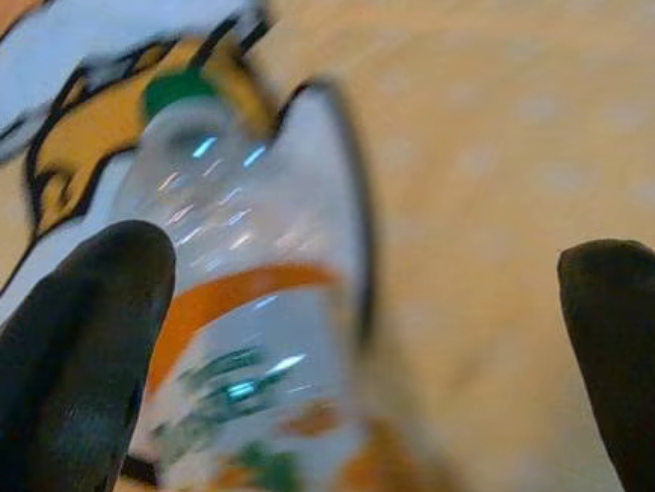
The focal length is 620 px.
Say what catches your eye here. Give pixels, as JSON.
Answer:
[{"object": "clear plastic bottle", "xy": [245, 335]}]

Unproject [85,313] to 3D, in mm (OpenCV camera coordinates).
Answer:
(-28, 8, 72)

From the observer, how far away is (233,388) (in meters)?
0.119

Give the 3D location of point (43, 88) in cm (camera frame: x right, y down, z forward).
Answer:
(-11.0, -6.1, 23.3)

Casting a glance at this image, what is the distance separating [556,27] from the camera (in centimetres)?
19.8

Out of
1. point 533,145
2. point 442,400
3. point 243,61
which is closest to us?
point 442,400

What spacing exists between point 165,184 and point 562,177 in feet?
0.352

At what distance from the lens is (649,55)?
185 mm

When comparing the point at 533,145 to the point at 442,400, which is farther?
the point at 533,145

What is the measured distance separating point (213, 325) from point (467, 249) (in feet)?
0.231

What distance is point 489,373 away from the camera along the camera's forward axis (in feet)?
0.471

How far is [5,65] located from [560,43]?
0.216 meters

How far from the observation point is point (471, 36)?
0.204 m

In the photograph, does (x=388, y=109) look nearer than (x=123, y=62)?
Yes

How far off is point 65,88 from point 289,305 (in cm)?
15.4

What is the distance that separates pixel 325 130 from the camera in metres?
0.190

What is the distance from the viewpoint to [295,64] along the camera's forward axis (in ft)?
0.692

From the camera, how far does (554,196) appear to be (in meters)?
0.165
